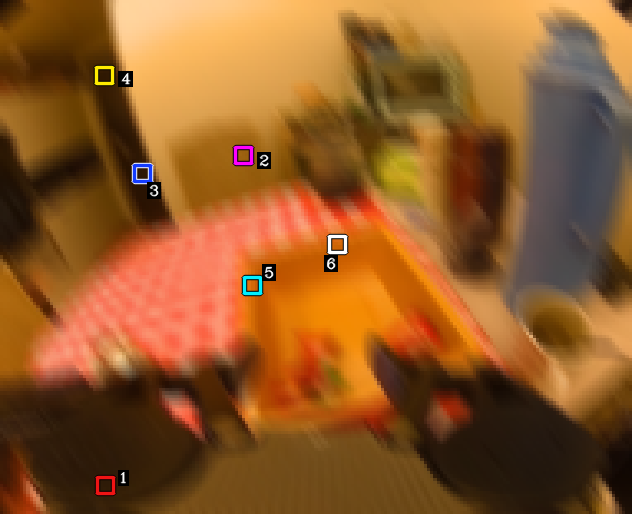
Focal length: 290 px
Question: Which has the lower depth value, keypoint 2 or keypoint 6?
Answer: The closer one is keypoint 6.

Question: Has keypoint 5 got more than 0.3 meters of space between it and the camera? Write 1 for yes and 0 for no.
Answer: 1

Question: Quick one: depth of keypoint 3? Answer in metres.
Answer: It's roughly 2.77 meters from the lens.

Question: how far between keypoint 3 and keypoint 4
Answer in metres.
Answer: Somewhere around 1.30 meters.

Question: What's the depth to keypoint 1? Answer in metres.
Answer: Estimated at 0.03 meters.

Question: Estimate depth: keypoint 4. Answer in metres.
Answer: The depth is 2.03 meters.

